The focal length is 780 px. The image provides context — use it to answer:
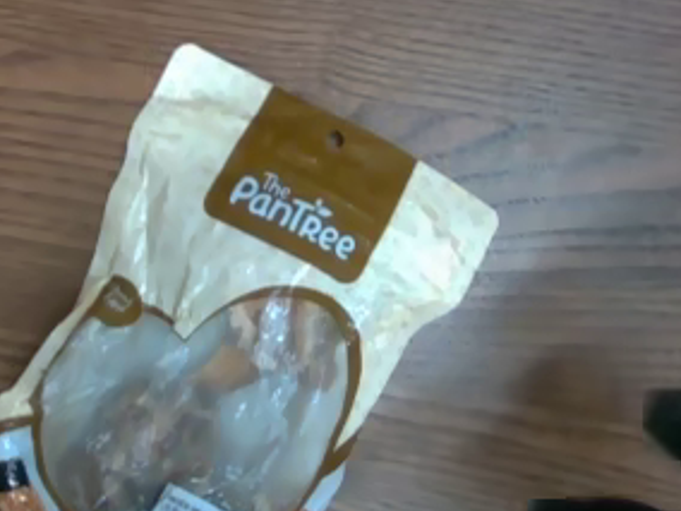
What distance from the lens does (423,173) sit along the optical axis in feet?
1.104

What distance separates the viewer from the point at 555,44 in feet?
1.159

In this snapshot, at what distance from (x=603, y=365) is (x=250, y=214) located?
16.6 centimetres

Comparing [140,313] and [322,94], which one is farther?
[322,94]

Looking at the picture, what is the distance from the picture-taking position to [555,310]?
0.346 metres

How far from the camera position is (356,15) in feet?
1.141

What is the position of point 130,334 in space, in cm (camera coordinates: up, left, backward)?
(-3.3, 8.6, -31.2)

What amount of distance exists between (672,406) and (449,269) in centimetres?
10.6

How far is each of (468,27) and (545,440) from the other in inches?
7.13

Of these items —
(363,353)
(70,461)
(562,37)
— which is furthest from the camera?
(562,37)

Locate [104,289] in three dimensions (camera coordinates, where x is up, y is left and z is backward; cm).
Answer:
(-1.4, 9.9, -31.9)

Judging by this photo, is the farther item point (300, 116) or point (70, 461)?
point (300, 116)

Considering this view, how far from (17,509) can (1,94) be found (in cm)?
17.8

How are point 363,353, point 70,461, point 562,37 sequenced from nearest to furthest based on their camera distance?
point 70,461, point 363,353, point 562,37

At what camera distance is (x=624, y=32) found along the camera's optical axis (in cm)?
35.6

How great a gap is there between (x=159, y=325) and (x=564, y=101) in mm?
197

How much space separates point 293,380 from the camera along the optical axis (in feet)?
1.023

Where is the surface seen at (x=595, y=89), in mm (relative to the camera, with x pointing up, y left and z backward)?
(70, -108, -353)

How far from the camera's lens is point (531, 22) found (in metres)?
0.353

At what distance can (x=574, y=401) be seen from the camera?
34.4cm

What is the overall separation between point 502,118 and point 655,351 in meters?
0.120

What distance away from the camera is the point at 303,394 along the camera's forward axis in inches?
12.38

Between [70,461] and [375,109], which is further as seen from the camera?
[375,109]
